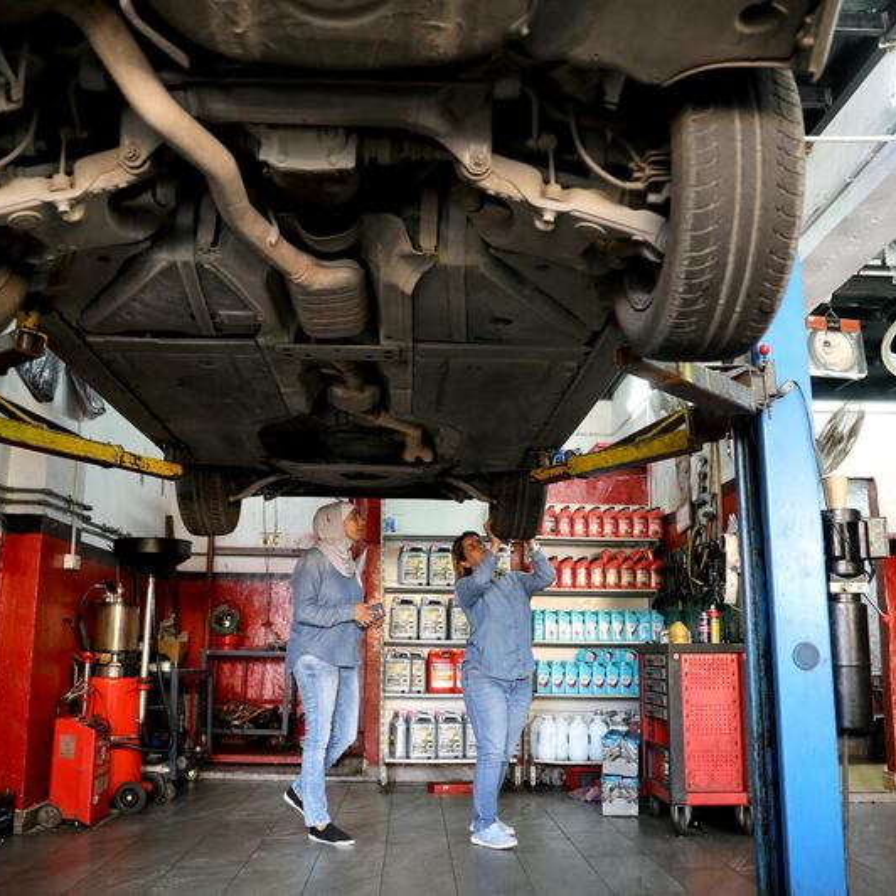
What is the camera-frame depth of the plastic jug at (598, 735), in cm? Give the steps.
Opposite edges: (601, 714), (591, 762)
True size parallel to the image plane ~ 32.5 cm
Size in the image = sqrt((601 - 591)**2 + (762 - 714)**2) = 49 px
Focal length ~ 870 px
Distance from the camera = focal length * true size / size in the image = 870 * 32.5 / 49 = 577.0 cm
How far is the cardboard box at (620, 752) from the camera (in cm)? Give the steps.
Opposite edges: (621, 728), (621, 777)
True size parallel to the image plane ~ 28.6 cm
Size in the image = 777 - 728 = 49 px
Distance from the camera = focal length * true size / size in the image = 870 * 28.6 / 49 = 507.8 cm
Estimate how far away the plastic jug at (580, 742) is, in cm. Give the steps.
Opposite edges: (578, 715), (578, 763)
True size parallel to the image plane ~ 31.5 cm
Size in the image = 763 - 715 = 48 px
Distance from the camera = focal length * true size / size in the image = 870 * 31.5 / 48 = 570.9 cm
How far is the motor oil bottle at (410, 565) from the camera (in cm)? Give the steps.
Opposite edges: (412, 544), (412, 586)
True size parallel to the image plane ~ 30.7 cm
Size in the image = 586 - 544 = 42 px
Distance from the camera = focal length * true size / size in the image = 870 * 30.7 / 42 = 635.9 cm
